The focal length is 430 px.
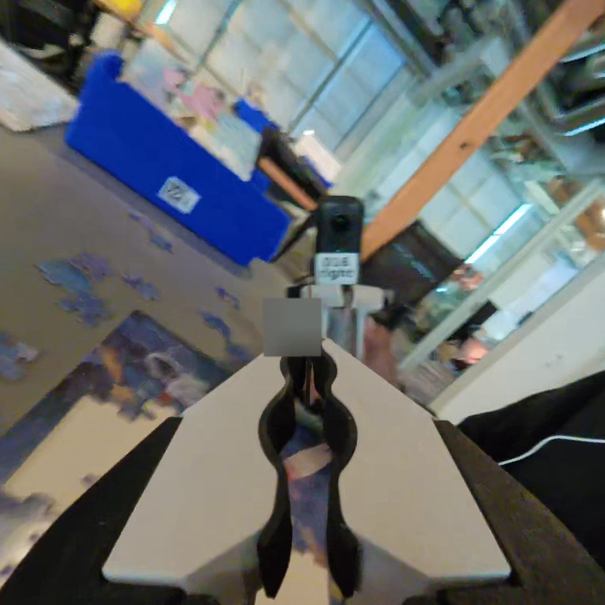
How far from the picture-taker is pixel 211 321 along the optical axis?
0.444 meters

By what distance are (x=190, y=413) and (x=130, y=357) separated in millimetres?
232

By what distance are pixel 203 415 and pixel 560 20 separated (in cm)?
336.9

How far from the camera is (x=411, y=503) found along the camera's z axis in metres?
0.070

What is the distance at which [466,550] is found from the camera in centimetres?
6.1

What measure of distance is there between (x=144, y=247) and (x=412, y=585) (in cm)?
46.8

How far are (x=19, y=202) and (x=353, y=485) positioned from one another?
0.397 metres

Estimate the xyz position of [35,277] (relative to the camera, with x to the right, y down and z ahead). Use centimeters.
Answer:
(-18.2, -1.3, 30.7)

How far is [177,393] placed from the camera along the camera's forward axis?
0.306m

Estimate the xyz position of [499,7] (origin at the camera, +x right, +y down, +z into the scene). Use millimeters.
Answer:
(1526, -2195, 3711)

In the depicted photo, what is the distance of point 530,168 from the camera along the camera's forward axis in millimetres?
5055

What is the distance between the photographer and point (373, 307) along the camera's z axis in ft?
0.980

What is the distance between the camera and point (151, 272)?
1.444 feet

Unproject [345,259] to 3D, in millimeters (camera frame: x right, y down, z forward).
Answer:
(42, -36, 418)

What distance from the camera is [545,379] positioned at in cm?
309.6

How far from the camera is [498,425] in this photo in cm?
43.9
